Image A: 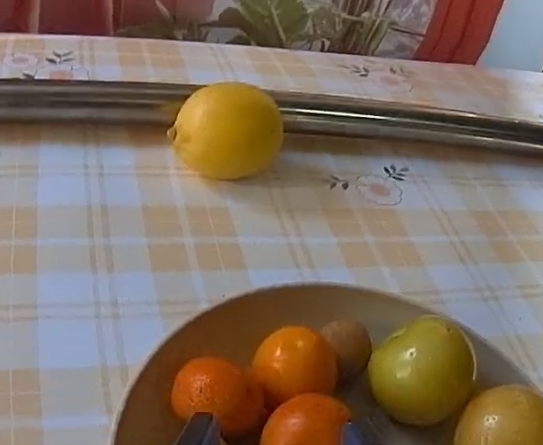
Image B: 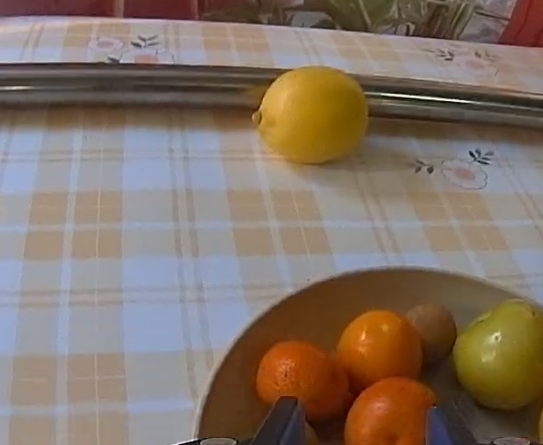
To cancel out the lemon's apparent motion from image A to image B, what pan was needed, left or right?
Right.
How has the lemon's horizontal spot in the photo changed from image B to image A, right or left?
Left.
